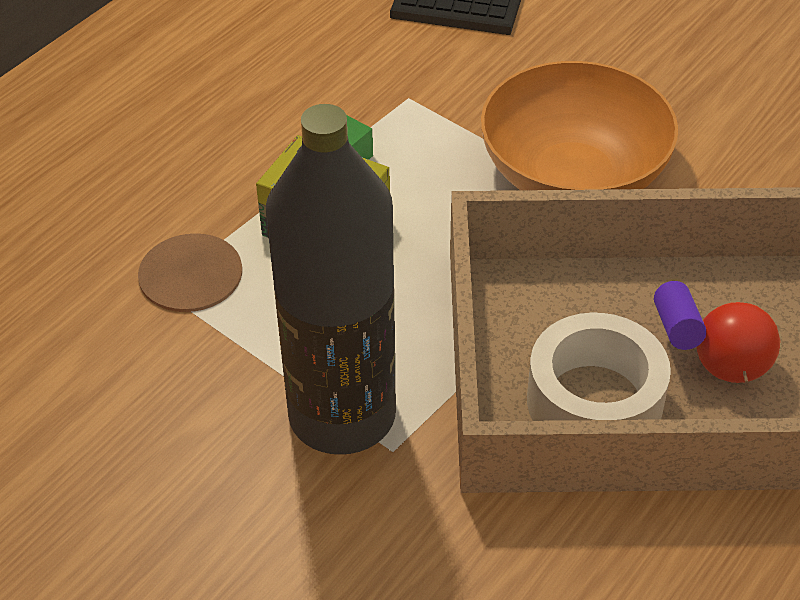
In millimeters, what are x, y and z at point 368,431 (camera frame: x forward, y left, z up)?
(1103, 25, -103)

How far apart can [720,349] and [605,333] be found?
92 millimetres

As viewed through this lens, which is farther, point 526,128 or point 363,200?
point 526,128

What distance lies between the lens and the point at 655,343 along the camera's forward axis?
1124 millimetres

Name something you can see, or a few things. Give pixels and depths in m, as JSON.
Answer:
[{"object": "coaster", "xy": [190, 272], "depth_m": 1.244}, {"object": "bottle", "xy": [334, 289], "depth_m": 0.972}]

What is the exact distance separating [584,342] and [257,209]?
0.34m

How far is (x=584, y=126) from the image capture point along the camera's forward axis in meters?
1.36

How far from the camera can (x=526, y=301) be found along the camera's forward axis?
4.001 feet

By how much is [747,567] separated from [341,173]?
42.6cm

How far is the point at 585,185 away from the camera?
1.31m

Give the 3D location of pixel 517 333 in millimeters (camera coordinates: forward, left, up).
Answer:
(1195, -100, -29)

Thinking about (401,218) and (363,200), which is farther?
(401,218)

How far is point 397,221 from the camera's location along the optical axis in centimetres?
129.1

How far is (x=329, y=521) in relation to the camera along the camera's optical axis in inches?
42.30

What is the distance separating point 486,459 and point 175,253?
1.219 feet

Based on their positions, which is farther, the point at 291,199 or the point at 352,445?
the point at 352,445

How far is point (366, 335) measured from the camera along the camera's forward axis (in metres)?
1.02

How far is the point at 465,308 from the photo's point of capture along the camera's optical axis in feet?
3.67
